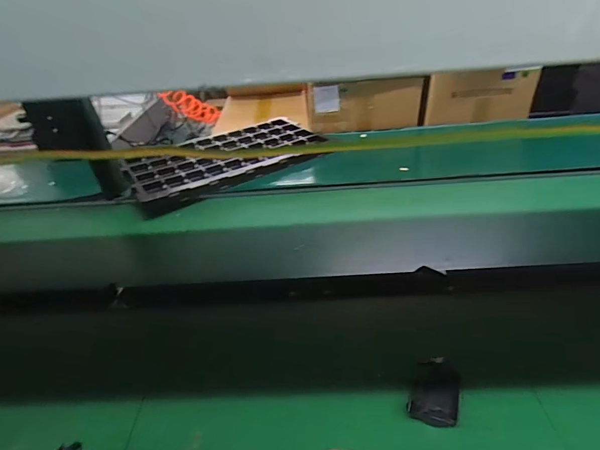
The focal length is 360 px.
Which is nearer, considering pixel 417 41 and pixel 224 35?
pixel 224 35

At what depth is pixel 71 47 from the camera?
0.43 m

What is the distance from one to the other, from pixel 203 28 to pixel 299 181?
44.3 centimetres

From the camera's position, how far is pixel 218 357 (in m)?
0.58

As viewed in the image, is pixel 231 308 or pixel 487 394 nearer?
pixel 487 394

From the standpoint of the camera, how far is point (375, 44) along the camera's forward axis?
804mm

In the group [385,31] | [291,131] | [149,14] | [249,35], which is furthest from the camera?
[291,131]

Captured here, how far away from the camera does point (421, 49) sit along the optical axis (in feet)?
2.61

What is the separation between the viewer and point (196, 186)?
0.84 metres

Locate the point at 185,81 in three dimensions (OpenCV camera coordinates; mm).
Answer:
(-203, -253, 630)

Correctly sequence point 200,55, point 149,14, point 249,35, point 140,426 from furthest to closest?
point 249,35
point 200,55
point 149,14
point 140,426

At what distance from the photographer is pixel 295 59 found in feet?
2.55

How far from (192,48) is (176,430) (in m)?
0.59

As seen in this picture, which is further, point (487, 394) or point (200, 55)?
point (200, 55)

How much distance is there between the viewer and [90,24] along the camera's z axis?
1.498 ft

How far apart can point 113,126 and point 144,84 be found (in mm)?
770

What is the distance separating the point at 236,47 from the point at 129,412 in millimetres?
646

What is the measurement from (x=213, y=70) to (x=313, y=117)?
1.666ft

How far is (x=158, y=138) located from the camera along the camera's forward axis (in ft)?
4.32

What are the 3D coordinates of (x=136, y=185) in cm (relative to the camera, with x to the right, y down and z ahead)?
(-38.8, -9.5, 85.0)

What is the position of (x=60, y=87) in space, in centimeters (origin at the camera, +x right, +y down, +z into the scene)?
(-27.3, -15.6, 40.8)

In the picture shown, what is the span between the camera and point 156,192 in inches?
32.54

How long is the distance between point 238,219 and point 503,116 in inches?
34.07
